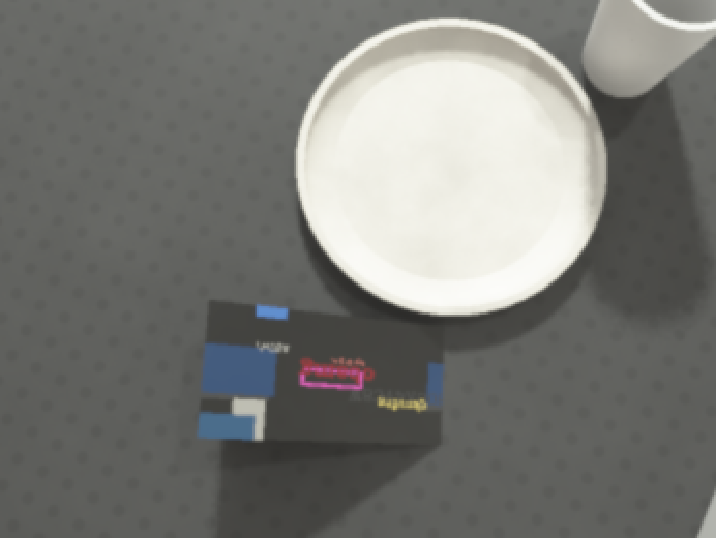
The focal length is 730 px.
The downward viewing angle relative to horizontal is 78 deg.
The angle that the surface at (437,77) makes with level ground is 0 deg.
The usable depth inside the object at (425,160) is 0.010 m.
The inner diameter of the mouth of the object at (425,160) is 0.163 m.
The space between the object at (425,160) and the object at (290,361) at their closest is 0.007 m.
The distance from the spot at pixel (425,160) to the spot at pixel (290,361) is 0.142 m.
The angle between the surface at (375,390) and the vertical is 62 deg.
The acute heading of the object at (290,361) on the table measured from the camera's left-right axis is 3 deg.
